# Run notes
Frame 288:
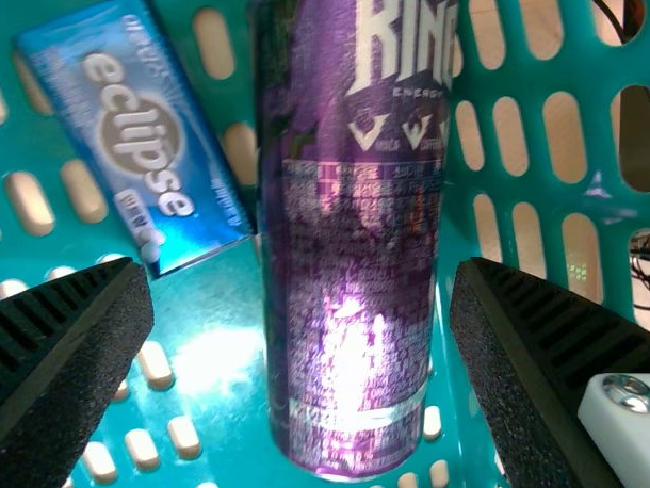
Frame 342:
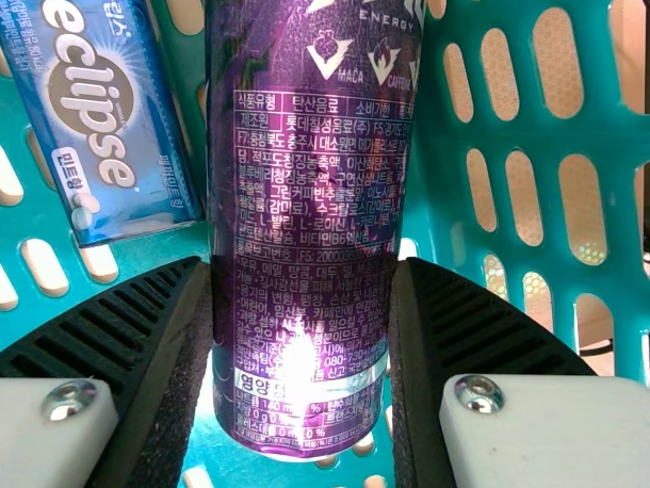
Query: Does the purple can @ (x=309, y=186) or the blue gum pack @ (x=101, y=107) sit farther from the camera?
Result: the blue gum pack
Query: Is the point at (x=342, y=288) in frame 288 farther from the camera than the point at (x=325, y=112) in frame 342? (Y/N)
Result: Y
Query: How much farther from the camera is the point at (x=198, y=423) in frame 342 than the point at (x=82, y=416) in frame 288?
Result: 89 millimetres
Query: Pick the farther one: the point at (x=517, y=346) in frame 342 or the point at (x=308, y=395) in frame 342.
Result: the point at (x=308, y=395) in frame 342
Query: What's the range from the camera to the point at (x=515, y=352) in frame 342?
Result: approx. 81 millimetres
